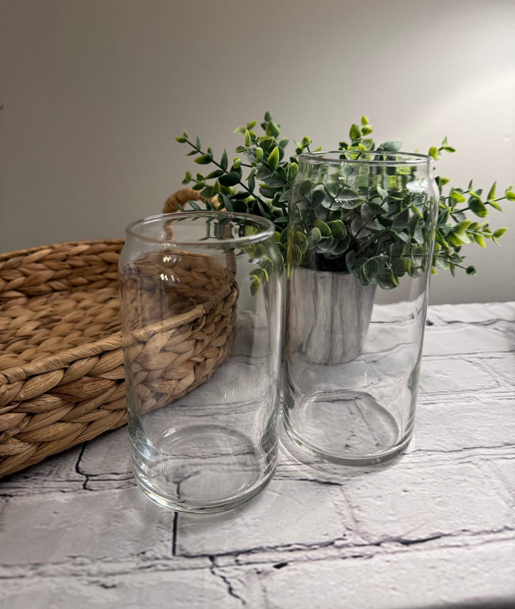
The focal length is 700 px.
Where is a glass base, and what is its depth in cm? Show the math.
Position in the image: (202, 470)
Edge pixels: (135, 471), (275, 468)
Size in the image = √((275 − 135)² + (471 − 468)²) = 140 px
True size ≈ 6.8 cm
Distance from the camera = focal length × true size ÷ size in the image = 700 × 6.8 ÷ 140 = 34.0 cm
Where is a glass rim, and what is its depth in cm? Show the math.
Position in the image: (204, 214)
Edge pixels: (125, 229), (275, 229)
Size in the image = 275 − 125 = 150 px
True size ≈ 6.8 cm
Distance from the camera = focal length × true size ÷ size in the image = 700 × 6.8 ÷ 150 = 31.7 cm
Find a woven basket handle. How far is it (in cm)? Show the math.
Position in the image: (183, 201)
Edge pixels: (174, 192), (235, 272)
Size in the image = √((235 − 174)² + (272 − 192)²) = 101 px
True size ≈ 6.9 cm
Distance from the camera = focal length × true size ÷ size in the image = 700 × 6.9 ÷ 101 = 47.8 cm
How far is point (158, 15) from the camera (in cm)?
54.4
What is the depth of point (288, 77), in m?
0.564
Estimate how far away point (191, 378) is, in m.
0.346
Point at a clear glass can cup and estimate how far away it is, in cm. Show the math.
Position in the image: (356, 301)
Edge pixels: (347, 464), (371, 150)
Size in the image = √((371 − 347)² + (464 − 150)²) = 315 px
True size ≈ 16.4 cm
Distance from the camera = focal length × true size ÷ size in the image = 700 × 16.4 ÷ 315 = 36.4 cm
